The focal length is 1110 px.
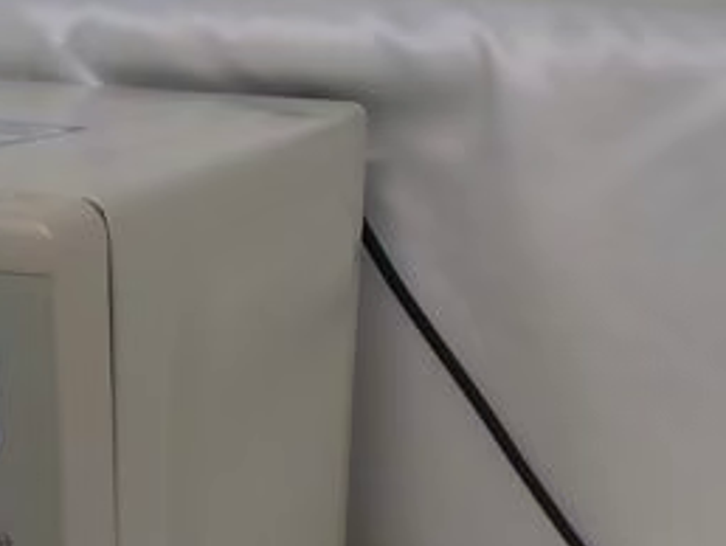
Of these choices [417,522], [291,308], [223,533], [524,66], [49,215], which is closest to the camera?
[49,215]

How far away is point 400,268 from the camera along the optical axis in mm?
495

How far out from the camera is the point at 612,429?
1.618 feet

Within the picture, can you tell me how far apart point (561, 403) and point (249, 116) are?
0.200 m

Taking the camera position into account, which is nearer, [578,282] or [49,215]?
[49,215]

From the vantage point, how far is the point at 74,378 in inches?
8.08

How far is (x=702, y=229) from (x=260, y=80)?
0.195 metres

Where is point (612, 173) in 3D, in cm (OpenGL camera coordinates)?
(10.3, 4.1, -46.7)

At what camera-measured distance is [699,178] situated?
46.0cm

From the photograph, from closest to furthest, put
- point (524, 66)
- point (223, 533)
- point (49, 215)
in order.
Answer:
1. point (49, 215)
2. point (223, 533)
3. point (524, 66)

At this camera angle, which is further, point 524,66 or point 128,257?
point 524,66

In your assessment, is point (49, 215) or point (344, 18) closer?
point (49, 215)

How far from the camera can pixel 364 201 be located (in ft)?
1.611

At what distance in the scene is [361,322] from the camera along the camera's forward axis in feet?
1.663

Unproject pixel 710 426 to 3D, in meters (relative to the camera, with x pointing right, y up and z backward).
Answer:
(0.154, -0.068, -0.483)

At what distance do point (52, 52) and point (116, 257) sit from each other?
1.015 ft

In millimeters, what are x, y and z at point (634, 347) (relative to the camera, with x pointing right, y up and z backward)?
(118, -33, -482)

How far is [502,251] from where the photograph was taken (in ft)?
1.586

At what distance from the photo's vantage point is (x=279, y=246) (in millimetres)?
343

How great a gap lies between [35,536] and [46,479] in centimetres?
1.3

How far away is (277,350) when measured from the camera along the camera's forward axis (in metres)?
0.350

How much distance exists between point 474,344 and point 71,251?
31.4 cm
